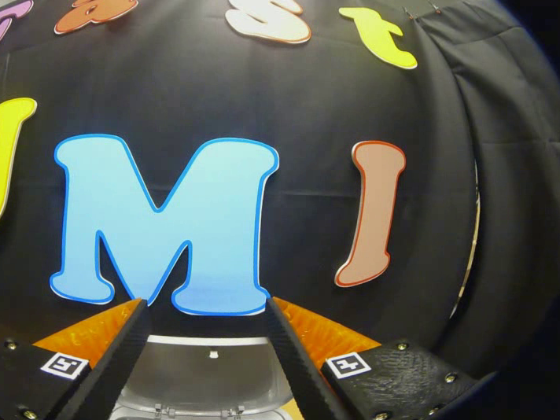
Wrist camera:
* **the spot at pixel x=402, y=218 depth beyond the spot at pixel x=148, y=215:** 17.6 cm
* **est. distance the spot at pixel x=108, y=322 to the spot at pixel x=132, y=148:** 28.8 cm
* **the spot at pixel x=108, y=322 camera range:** 9.6 cm
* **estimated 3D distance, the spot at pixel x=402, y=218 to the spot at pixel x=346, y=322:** 25.4 cm
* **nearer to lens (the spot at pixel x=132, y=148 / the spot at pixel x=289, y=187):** the spot at pixel x=132, y=148
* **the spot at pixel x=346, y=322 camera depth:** 45.5 cm
